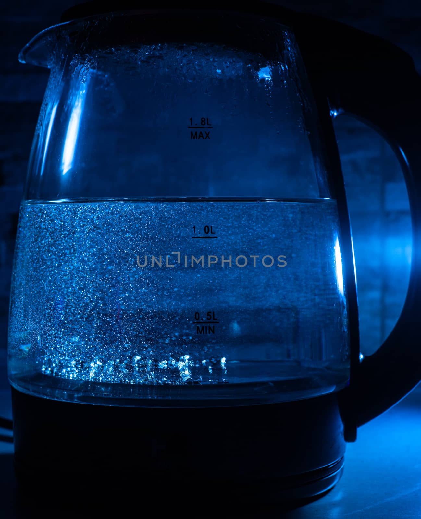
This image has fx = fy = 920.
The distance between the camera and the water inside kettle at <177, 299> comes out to 39.6 centimetres.
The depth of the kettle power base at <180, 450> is 38.8 centimetres.
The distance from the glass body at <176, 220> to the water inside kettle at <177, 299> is 3.4 centimetres.
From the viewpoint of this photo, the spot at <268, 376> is 41.0 centimetres away.
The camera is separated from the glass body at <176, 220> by 39.9 centimetres.
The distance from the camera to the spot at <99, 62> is 43.2 centimetres.
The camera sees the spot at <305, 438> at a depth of 40.6 centimetres.
